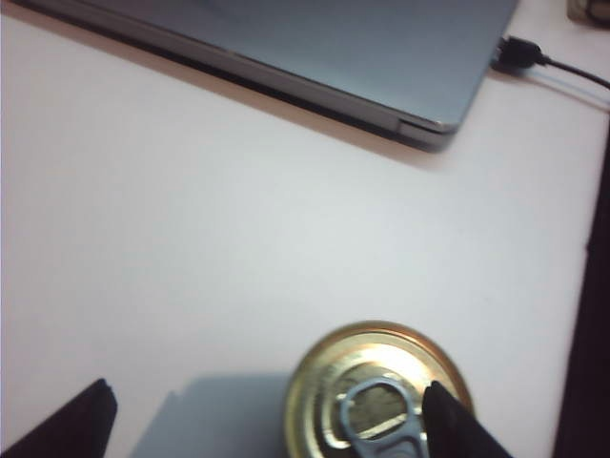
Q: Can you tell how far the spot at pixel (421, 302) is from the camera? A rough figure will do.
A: That's 176 millimetres.
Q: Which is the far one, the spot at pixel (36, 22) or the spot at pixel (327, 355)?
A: That's the spot at pixel (36, 22).
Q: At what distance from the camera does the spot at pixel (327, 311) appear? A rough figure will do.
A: It's about 174 millimetres away.
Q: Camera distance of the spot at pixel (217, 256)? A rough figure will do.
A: Roughly 187 millimetres from the viewpoint.
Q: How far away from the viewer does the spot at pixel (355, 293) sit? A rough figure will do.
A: The depth is 178 millimetres.
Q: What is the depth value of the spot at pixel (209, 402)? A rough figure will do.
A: That's 156 millimetres.
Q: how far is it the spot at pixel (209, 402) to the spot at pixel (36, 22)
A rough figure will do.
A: Best guess: 267 millimetres.
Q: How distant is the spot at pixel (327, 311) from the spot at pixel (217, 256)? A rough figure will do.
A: I get 53 millimetres.
